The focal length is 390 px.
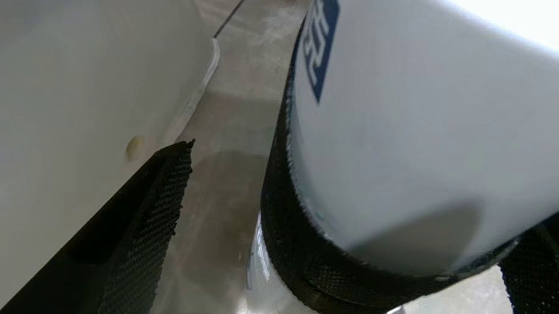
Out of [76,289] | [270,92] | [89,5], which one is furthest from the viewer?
[270,92]

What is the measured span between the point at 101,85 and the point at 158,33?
5.7 cm

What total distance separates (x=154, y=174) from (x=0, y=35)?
7.8 cm

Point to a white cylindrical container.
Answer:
(438, 112)

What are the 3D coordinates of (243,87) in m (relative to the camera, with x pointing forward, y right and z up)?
(0.292, -0.027, 0.052)

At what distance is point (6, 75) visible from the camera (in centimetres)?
13.6

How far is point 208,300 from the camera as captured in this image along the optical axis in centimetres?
20.4

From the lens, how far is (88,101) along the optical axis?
0.597 feet

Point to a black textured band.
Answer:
[294, 250]

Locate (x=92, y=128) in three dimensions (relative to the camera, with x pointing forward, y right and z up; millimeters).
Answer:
(190, -91, 14)

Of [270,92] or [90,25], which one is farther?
[270,92]

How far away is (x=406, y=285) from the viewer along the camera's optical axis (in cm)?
7.5

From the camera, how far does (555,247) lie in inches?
3.11

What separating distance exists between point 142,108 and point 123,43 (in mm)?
43

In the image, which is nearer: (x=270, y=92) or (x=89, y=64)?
(x=89, y=64)

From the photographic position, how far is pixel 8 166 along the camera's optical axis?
0.490ft

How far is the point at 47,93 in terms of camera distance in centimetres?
15.7

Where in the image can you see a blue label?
(321, 40)

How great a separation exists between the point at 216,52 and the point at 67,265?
257 mm

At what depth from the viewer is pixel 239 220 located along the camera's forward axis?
0.749 ft
